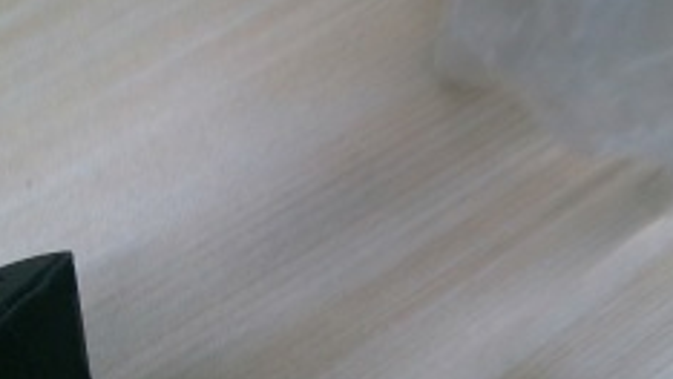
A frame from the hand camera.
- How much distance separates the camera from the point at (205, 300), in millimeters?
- 117 millimeters.
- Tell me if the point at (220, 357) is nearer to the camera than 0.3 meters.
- Yes.
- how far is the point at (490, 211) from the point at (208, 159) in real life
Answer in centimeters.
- 6.0 centimeters.
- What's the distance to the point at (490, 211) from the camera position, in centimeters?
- 13.2 centimeters.
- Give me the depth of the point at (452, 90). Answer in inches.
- 5.7 inches.
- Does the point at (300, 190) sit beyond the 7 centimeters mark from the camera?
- Yes.
